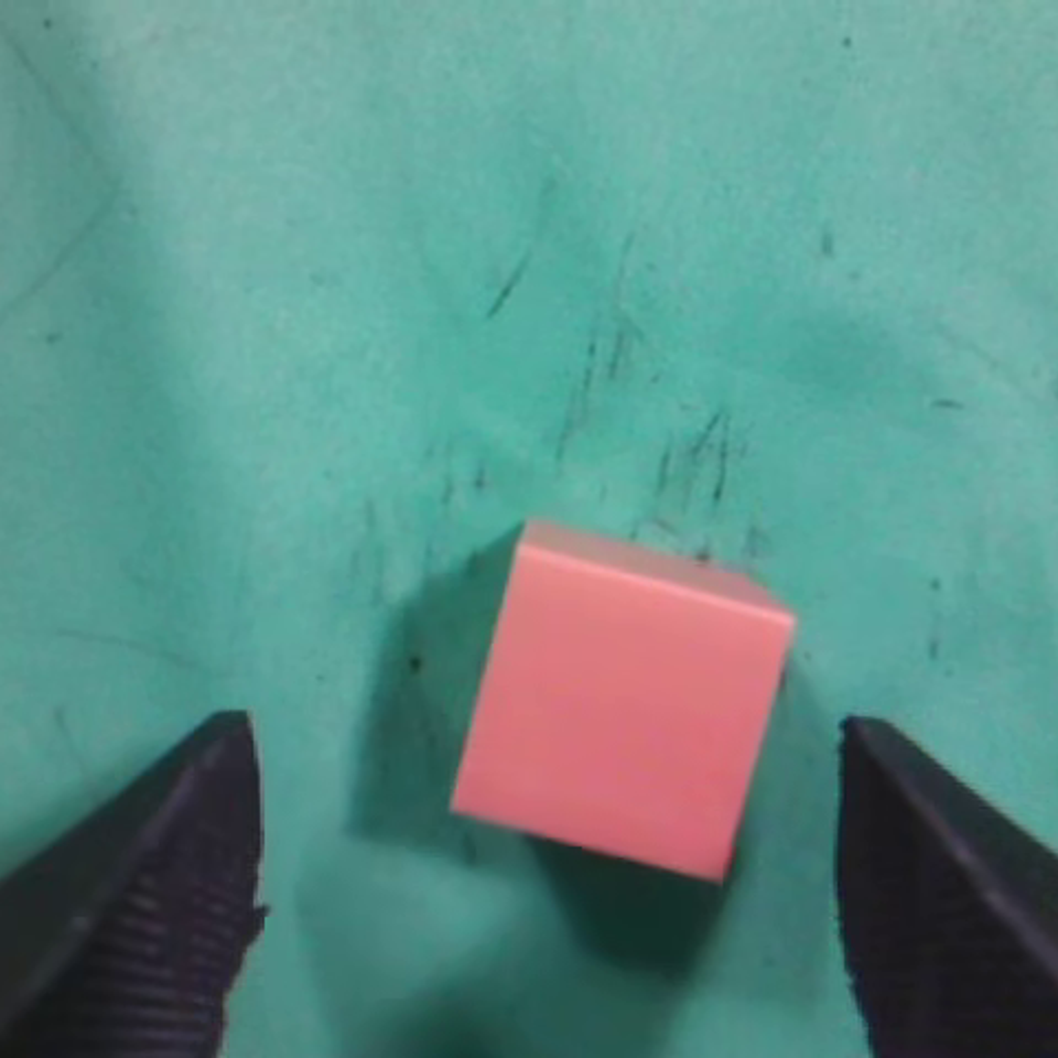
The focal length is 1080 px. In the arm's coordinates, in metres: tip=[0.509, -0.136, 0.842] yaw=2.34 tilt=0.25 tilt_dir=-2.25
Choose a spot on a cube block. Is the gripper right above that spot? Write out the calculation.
Cube block: pixel (622, 699)
Where the gripper would land: (541, 716)
Gap right in the image ≈ 0.008 m
Gap up in the image ≈ 0.003 m
Image right, in the arm's axes = (cos(yaw), sin(yaw)) = (cos(2.34), sin(2.34)) = (-0.696, 0.718)
Image up, in the arm's axes = (-sin(yaw), cos(yaw)) = (-0.718, -0.696)
Move = gap right × image right + gap up × image up = 0.008 × (-0.696, 0.718) + 0.003 × (-0.718, -0.696) = (-0.008, 0.004) m
New position = tip + move = (0.509, -0.136) + (-0.008, 0.004) = (0.501, -0.132) m
Length of the move = √((-0.008)² + 0.004²) = 0.009 m
Lined up (within 0.02 m)? 0.009 < 0.02, so yes
